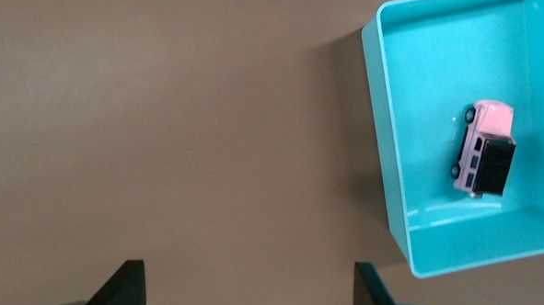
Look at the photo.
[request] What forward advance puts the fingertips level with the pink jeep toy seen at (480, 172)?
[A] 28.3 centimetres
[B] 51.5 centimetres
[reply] [A]
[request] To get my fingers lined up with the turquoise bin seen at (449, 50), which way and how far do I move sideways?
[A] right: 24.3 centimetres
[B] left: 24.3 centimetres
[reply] [A]
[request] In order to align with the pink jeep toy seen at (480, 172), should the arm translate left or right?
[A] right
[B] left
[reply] [A]
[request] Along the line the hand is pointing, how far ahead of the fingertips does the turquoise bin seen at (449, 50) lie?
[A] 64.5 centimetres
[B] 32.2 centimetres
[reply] [B]
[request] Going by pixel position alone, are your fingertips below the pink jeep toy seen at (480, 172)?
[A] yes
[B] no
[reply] [A]
